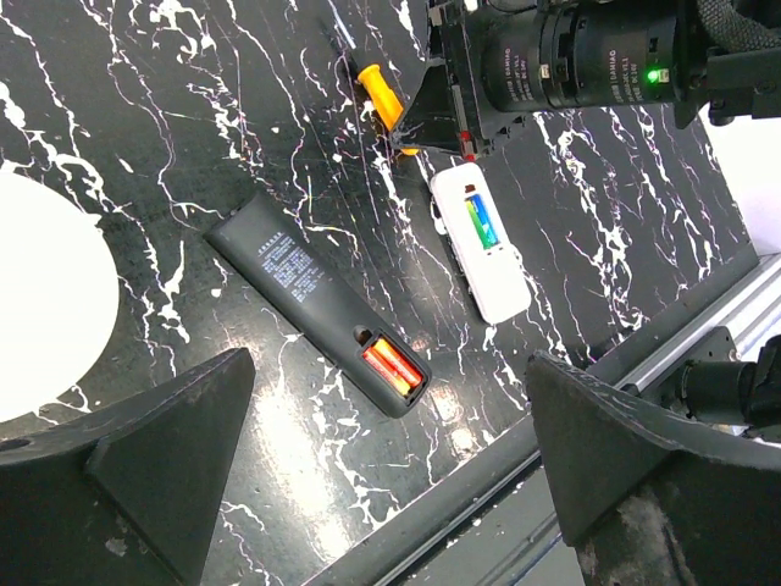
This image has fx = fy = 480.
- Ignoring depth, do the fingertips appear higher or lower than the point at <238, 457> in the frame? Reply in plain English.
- The fingertips are higher in the frame.
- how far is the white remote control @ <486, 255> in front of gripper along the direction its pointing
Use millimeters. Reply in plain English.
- The axial distance from the jaws to the white remote control @ <486, 255> is 195 mm.
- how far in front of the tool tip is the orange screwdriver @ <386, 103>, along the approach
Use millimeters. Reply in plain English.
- Counting only the direction the gripper points, the orange screwdriver @ <386, 103> is ahead of the jaw tips by 272 mm.
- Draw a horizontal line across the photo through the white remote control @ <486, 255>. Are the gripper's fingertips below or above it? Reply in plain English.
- In the photo, the gripper's fingertips are below the white remote control @ <486, 255>.
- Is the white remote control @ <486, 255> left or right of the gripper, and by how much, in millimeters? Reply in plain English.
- The left-right offset of the white remote control @ <486, 255> with respect to the end effector is 77 mm right.
